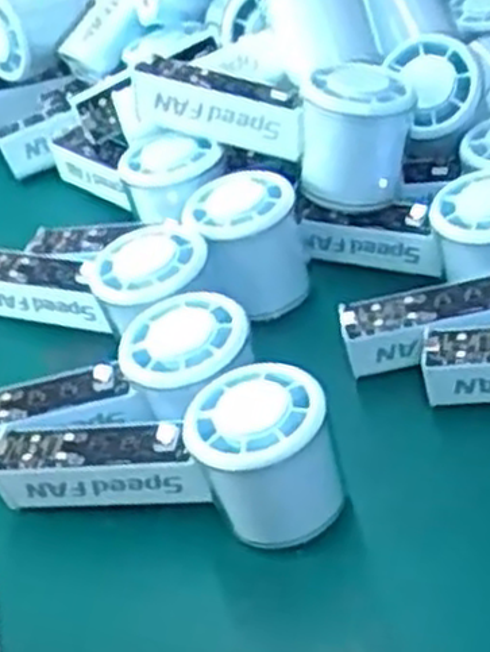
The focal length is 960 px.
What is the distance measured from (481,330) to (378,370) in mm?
57

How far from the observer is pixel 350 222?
1.710 ft

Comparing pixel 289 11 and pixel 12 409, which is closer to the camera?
pixel 12 409

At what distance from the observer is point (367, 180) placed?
548mm

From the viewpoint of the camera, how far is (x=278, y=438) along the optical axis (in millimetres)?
371

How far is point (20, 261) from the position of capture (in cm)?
53.9

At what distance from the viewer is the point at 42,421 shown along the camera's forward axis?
0.440 metres

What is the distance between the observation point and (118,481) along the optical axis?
414 mm

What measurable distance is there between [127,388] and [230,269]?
3.60 inches

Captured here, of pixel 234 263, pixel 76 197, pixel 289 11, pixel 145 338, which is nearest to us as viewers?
pixel 145 338

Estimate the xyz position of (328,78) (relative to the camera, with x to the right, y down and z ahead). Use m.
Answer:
(0.043, -0.123, 0.508)

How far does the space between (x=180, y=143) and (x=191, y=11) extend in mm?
136

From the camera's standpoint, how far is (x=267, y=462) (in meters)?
0.369

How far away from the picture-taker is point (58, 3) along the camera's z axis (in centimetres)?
70.7

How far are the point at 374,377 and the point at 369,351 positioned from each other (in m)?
0.017

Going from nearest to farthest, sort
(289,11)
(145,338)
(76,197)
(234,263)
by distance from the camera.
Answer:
1. (145,338)
2. (234,263)
3. (289,11)
4. (76,197)

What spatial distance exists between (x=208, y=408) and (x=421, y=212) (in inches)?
6.83

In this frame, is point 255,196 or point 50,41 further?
point 50,41

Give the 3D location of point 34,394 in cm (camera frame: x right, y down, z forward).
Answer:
(-9.6, 3.2, 45.3)

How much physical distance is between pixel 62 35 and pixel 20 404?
0.333 metres

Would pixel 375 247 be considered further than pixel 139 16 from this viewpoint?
No

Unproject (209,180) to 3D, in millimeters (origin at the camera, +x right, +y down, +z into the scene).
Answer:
(-18, -76, 535)

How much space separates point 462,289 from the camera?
0.459 metres
